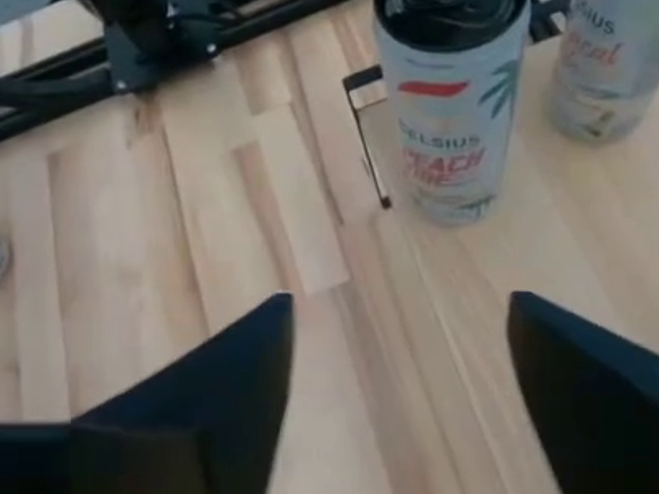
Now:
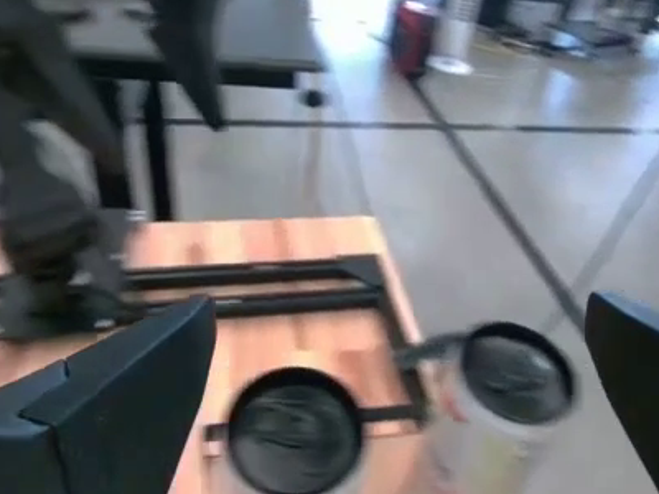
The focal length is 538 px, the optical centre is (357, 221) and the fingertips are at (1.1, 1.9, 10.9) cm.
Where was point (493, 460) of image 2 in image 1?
out of view
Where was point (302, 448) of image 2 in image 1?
[460, 8]
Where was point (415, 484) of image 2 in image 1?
[570, 60]
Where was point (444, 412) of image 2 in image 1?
out of view
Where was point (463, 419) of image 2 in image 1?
out of view
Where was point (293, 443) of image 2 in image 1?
[449, 5]
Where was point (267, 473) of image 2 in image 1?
[428, 35]
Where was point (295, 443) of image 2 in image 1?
[452, 5]
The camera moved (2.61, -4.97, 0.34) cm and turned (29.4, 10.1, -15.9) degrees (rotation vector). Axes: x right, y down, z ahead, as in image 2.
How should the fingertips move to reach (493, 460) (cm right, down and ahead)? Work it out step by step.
In image 1: out of view, so can't triangulate
Estimated depth ~ 23.3 cm
Right of the camera = (x - centre x) * depth / focal length = (493 - 357) * 23.3 / 538 = 5.9 cm
Down from the camera = (y - centre y) * depth / focal length = (460 - 221) * 23.3 / 538 = 10.4 cm
Offset = (right, down, depth) - fingertips = (5.9, 10.4, 23.3) - (1.1, 1.9, 10.9) = (4.8, 8.5, 12.4) cm
Between the fingers? no
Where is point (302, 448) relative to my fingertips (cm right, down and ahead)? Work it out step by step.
In image 1: (460, 8)
Lens distortion: small
With the camera's turn undone = (460, 8) rotated by (-29.4, -10.1, 15.9) degrees = (373, 314)
Shift in y = 314 - 448 = -134 px
Pixels from centre = 314 - 221 = 93 px
Depth = (focal length * move down - pixels from centre * move ahead) / shift = (538 * (-4.97) - 93 * 0.34) / (-134) = (-2673.86 - 31.62) / (-134) = -2705.48 / (-134) = 20.2 cm
Right of the camera = (x - centre x) * depth / focal length = (302 - 357) * 20.2 / 538 = -2.1 cm
Down from the camera = (y - centre y) * depth / focal length = (448 - 221) * 20.2 / 538 = 8.5 cm
Offset = (right, down, depth) - fingertips = (-2.1, 8.5, 20.2) - (1.1, 1.9, 10.9) = (-3.2, 6.6, 9.3) cm
Between the fingers? no
